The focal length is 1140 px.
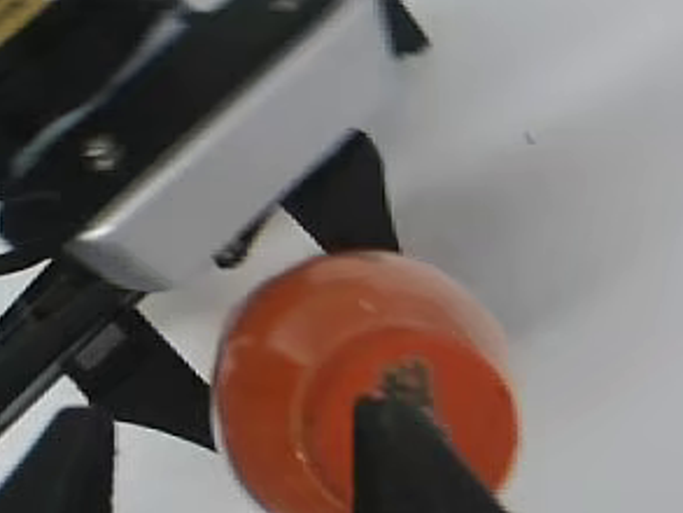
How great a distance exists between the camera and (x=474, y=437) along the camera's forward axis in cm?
16.2

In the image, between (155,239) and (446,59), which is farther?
(446,59)

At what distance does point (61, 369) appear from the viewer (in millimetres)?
294

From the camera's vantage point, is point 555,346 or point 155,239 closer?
point 155,239

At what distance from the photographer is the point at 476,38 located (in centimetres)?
42.3

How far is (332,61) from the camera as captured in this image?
8.53 inches

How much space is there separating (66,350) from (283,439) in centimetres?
12.0

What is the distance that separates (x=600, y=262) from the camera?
417 millimetres

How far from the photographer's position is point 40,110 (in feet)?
0.83

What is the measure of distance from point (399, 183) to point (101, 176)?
8.59 inches

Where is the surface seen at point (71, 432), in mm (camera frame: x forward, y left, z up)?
(107, 26, -17)

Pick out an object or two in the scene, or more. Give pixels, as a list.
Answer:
- cap [320,367]

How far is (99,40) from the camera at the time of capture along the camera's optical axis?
254mm

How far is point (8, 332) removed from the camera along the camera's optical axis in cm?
29.3

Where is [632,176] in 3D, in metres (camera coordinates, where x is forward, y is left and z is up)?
(0.421, -0.104, 0.029)

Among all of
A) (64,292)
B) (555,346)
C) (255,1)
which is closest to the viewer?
(255,1)

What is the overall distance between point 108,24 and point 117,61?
17mm

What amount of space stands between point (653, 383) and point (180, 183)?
0.25m
